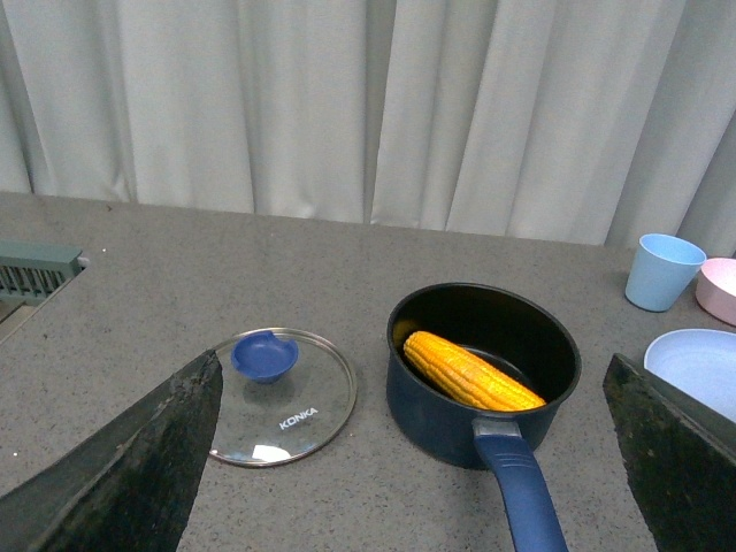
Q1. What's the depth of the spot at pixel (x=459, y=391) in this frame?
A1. 391 mm

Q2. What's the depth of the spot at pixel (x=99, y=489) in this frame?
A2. 62 mm

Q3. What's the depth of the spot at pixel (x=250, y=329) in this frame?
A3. 525 mm

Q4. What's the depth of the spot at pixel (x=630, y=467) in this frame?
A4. 90 mm

